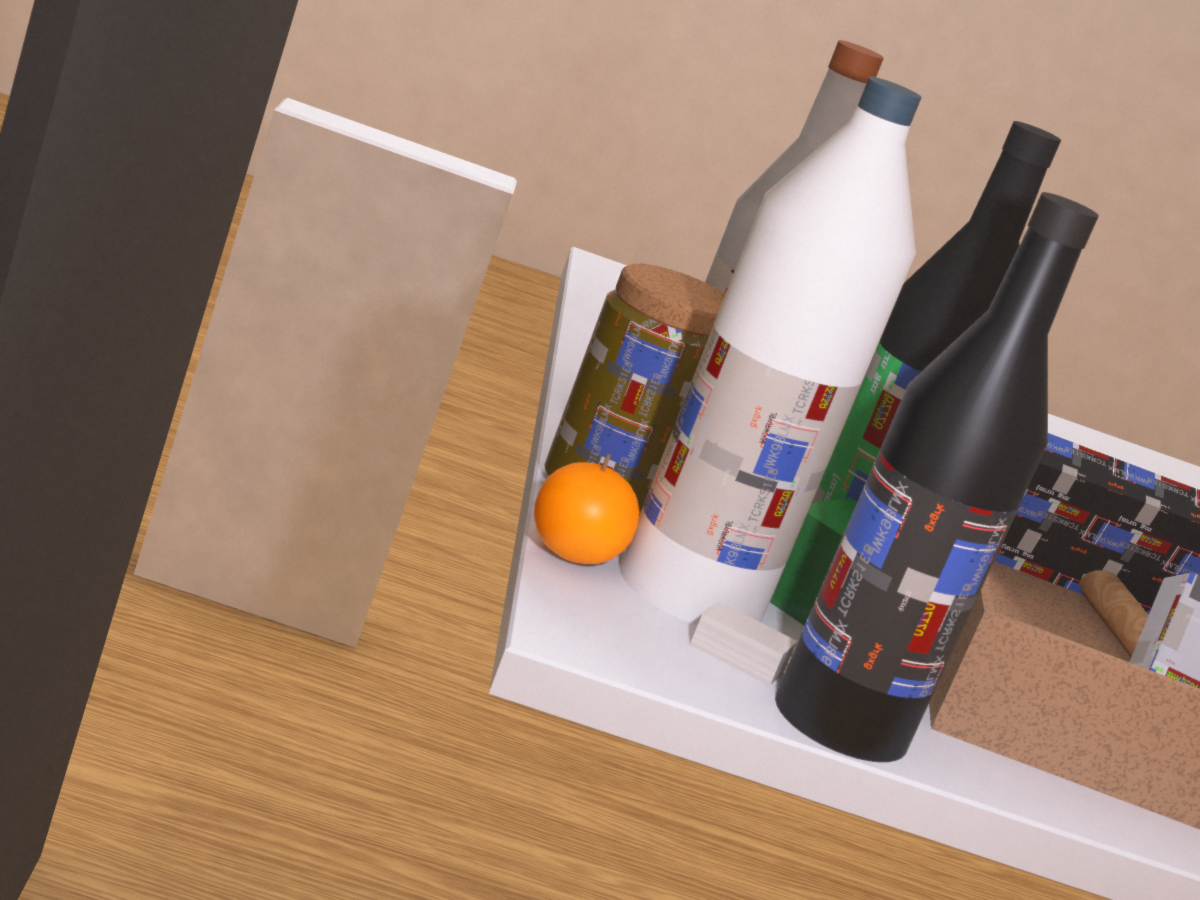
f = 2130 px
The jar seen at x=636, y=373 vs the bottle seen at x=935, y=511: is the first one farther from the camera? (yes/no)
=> yes
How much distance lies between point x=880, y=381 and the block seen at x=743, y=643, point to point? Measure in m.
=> 0.21 m
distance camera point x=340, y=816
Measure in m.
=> 2.33 m
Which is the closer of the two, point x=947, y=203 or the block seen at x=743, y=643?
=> the block seen at x=743, y=643
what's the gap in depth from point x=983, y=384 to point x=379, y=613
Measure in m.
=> 1.77 m
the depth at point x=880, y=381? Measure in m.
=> 1.28 m
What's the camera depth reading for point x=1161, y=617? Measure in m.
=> 1.21 m
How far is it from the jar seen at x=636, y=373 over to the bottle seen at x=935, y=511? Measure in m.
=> 0.26 m
